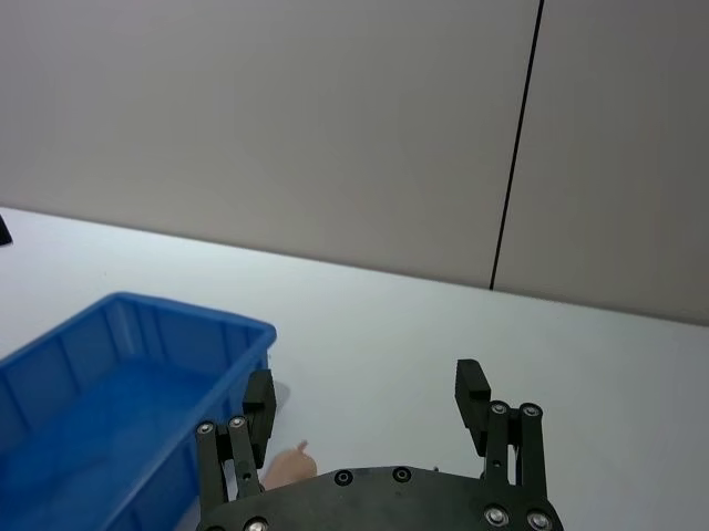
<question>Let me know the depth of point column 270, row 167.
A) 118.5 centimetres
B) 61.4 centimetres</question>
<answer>B</answer>
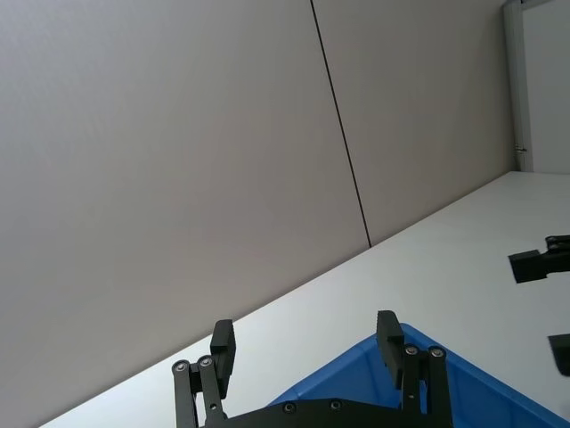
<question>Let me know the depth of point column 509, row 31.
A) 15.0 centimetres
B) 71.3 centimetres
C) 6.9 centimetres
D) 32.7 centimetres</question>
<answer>B</answer>
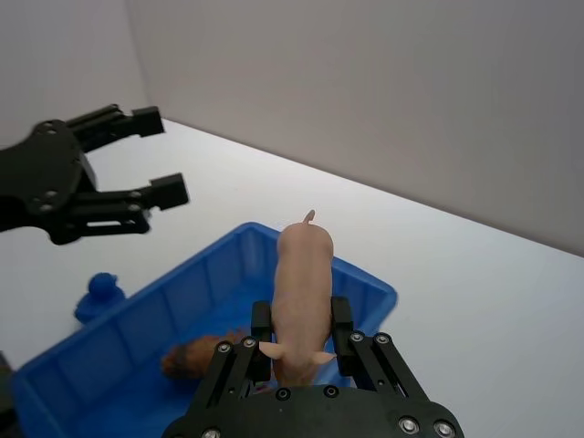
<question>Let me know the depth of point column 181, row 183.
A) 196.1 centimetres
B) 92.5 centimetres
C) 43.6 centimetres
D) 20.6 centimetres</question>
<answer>D</answer>
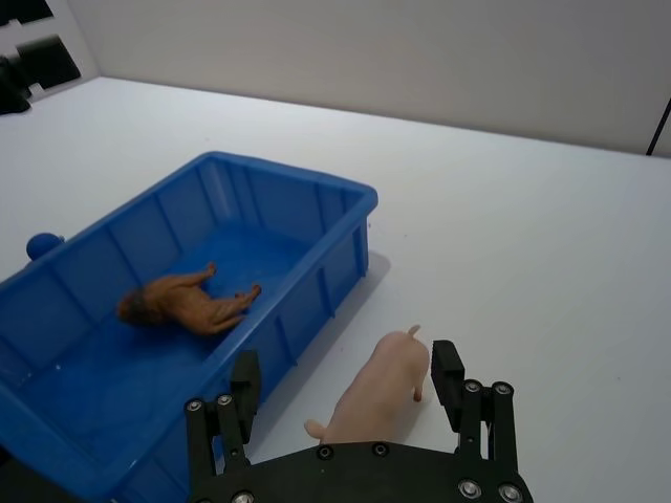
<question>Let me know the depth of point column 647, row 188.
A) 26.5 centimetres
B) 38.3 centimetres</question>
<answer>B</answer>
